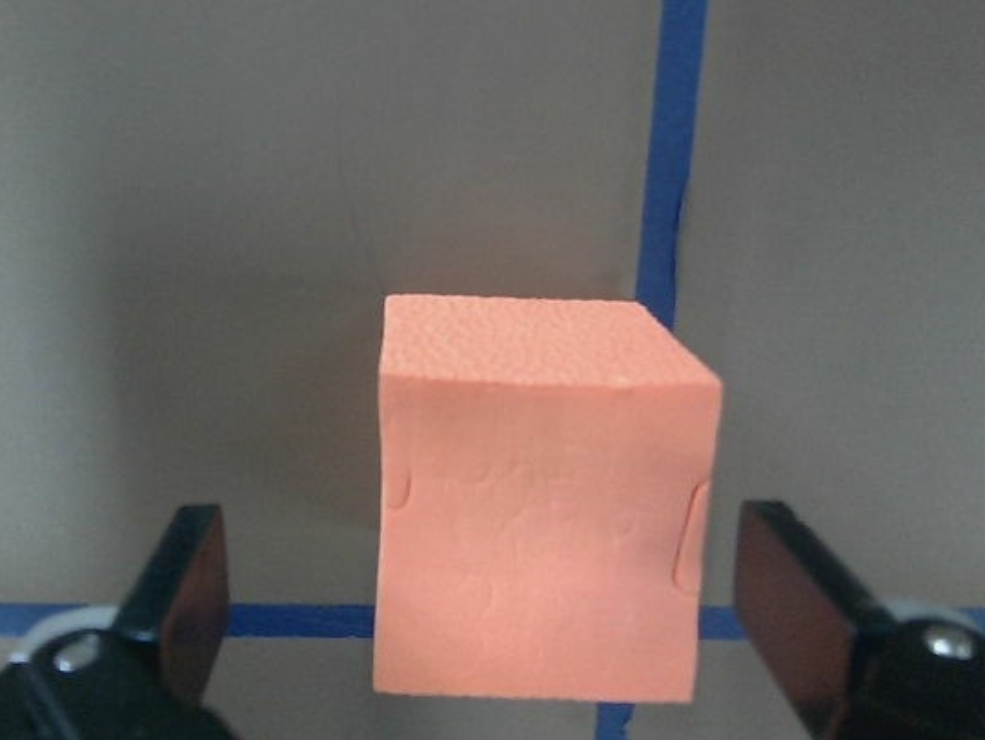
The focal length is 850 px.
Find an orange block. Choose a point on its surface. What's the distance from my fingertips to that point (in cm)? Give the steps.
Where the fingertips would meet: at (478, 525), depth ≈ 15.9 cm
Orange block: at (550, 425), depth ≈ 14.4 cm
Ahead = object depth − fingertip depth = 14.4 − 15.9 = -1.5 cm
Right of the fingertips ≈ 1.1 cm
Down from the fingertips ≈ -2.0 cm
Distance = √(ahead² + right² + down²) = √((-1.5)² + 1.1² + (-2.0)²) = 2.7 cm
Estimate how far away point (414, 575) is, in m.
0.151
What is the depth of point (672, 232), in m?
0.200
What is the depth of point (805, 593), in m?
0.118
